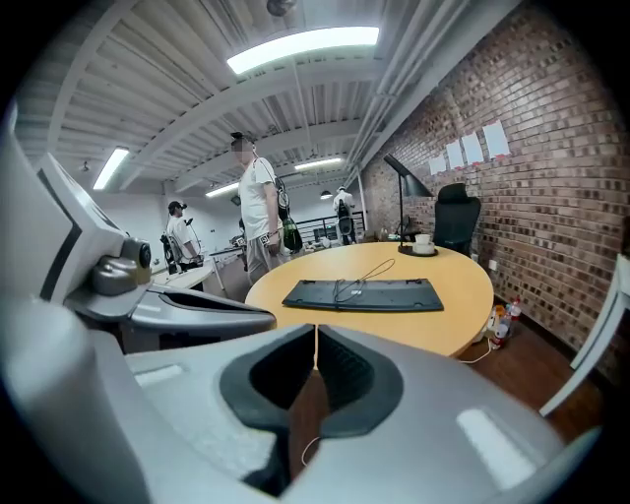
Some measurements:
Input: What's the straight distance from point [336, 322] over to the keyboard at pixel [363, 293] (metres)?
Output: 0.12 metres
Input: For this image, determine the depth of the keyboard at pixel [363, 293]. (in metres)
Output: 0.40 metres
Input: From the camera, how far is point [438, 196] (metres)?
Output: 1.18 metres
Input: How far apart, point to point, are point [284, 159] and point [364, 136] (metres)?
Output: 2.52 metres
